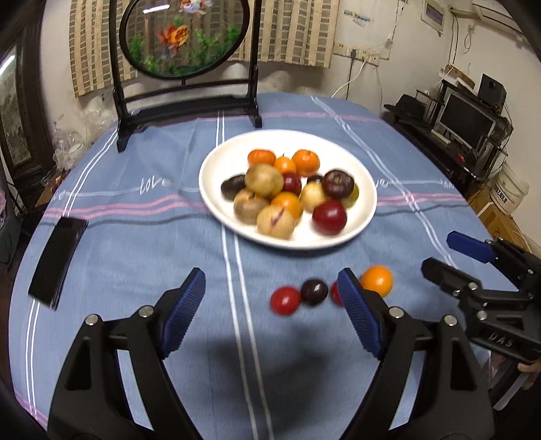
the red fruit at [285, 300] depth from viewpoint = 175mm
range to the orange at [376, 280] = 183mm
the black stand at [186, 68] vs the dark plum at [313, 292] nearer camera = the dark plum
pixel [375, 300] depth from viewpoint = 80mm
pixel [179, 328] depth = 73mm
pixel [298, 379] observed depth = 141mm
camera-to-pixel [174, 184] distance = 288mm
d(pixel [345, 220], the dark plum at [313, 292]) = 94mm
